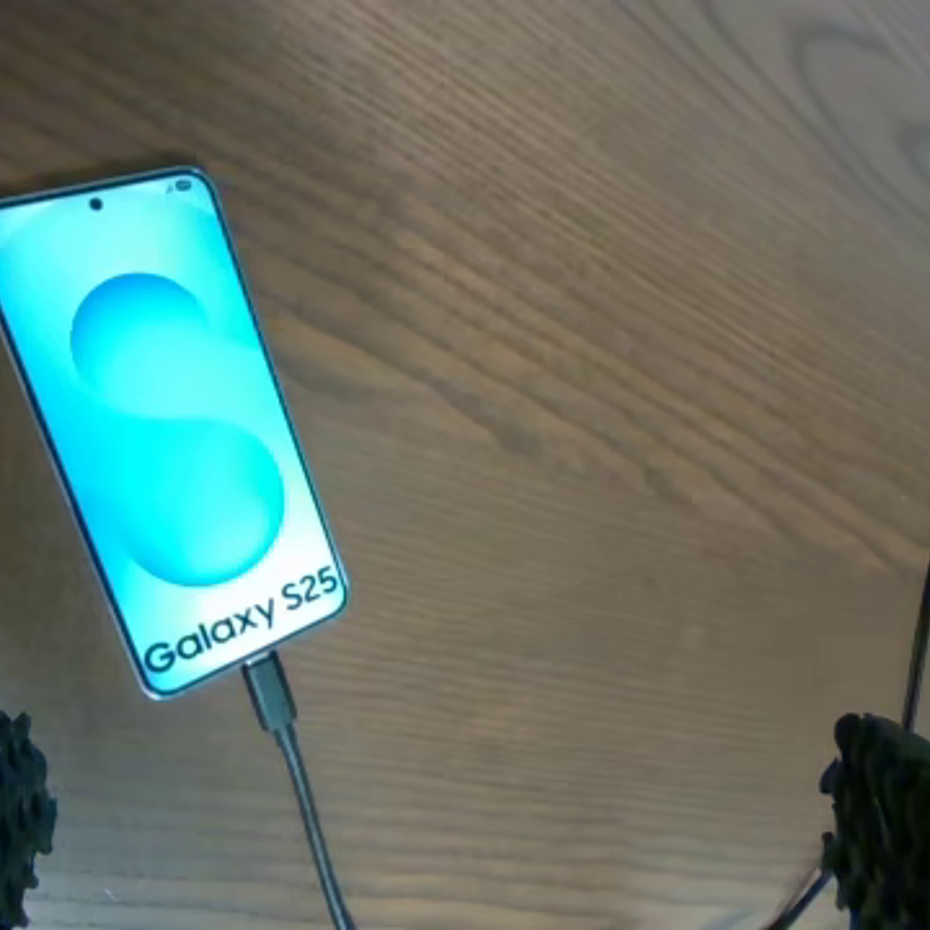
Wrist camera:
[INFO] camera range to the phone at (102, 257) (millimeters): 235
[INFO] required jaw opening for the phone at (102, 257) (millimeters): 67
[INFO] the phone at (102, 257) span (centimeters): 14
